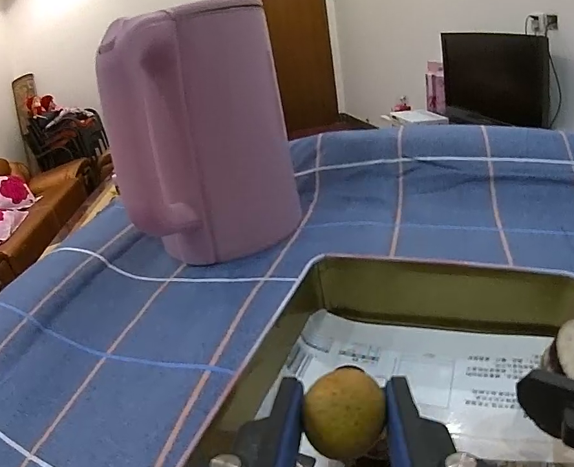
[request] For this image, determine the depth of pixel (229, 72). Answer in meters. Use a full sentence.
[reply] Pixel (229, 72) appears at a camera distance of 0.287 m.
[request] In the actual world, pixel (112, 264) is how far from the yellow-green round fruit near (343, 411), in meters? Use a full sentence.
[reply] Taking depth into account, pixel (112, 264) and the yellow-green round fruit near (343, 411) are 0.303 m apart.
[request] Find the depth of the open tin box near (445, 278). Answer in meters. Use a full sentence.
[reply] Seen from the camera, the open tin box near (445, 278) lies at a depth of 0.195 m.
